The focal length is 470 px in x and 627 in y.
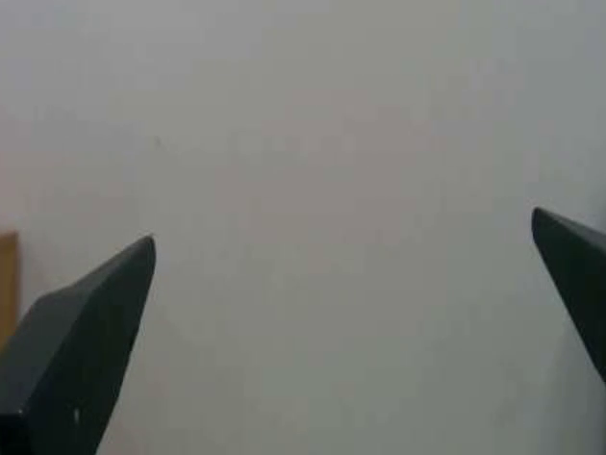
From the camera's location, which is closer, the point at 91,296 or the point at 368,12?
the point at 91,296

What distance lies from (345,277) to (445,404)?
20.0 cm

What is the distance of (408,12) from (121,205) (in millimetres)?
435

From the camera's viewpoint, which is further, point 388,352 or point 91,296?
point 388,352

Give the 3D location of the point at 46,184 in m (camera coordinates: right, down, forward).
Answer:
(-0.340, -0.043, 0.621)

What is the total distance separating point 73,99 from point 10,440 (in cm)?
61.8

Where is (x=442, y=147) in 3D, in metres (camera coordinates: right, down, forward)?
(0.194, -0.083, 0.643)

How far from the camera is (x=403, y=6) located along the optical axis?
62.5 cm

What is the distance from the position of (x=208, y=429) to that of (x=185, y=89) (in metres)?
0.349

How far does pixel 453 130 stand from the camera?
0.642 m

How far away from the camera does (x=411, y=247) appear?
2.140 ft

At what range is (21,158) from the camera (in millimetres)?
616

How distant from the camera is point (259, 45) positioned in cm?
62.1

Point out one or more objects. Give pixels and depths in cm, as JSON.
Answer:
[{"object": "wall", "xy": [341, 228], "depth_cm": 64.6}]

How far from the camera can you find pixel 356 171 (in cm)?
64.0

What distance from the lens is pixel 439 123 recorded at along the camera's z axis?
25.21 inches

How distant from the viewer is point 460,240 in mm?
655
